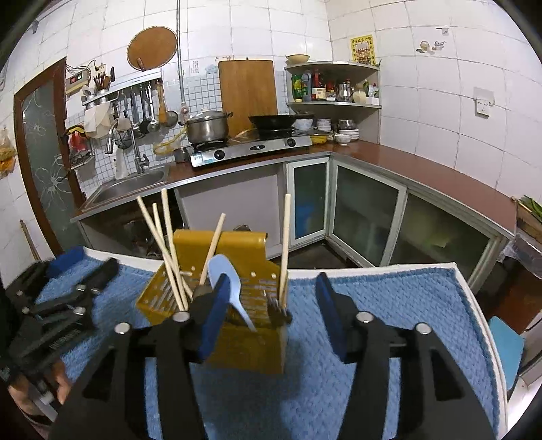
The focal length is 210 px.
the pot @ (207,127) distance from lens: 100.0 centimetres
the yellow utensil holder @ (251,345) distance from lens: 16.7 centimetres
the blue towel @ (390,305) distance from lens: 28.6 centimetres
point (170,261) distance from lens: 22.2 centimetres
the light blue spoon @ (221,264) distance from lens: 20.7 centimetres
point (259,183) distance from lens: 115.9 centimetres
